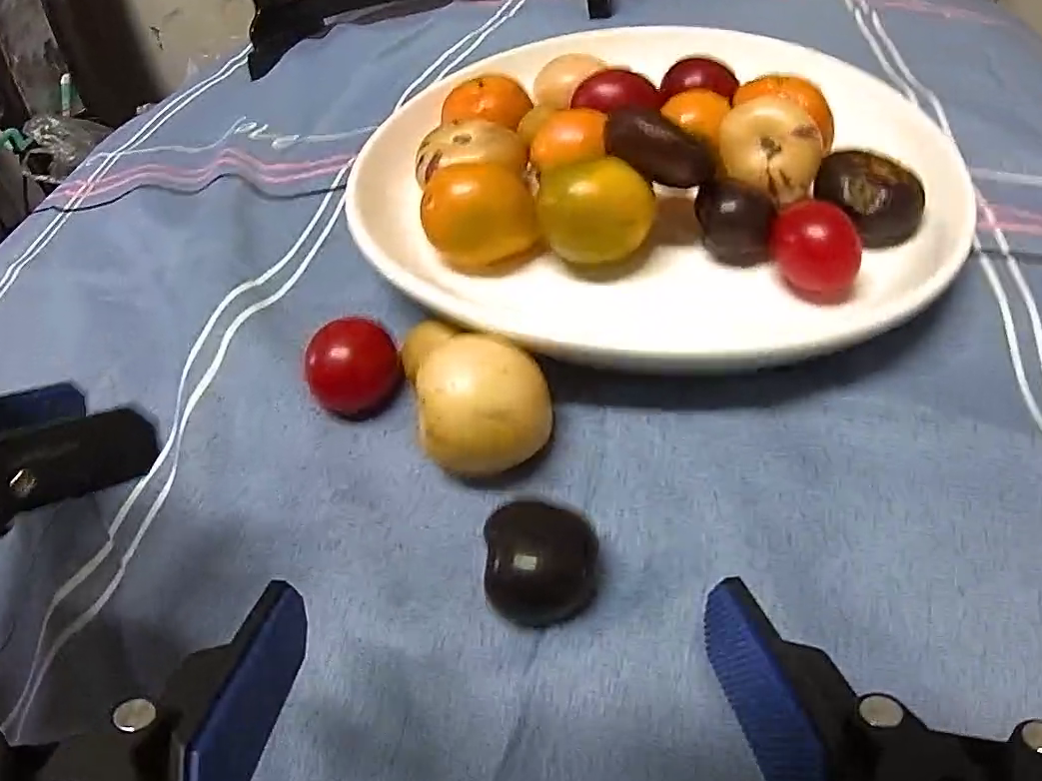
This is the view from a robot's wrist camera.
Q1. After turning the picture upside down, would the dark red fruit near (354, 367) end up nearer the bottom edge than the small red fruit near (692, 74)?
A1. no

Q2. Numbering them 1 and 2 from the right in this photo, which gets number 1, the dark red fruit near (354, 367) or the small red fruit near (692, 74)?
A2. the small red fruit

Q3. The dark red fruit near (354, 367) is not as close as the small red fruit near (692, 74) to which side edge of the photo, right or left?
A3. right

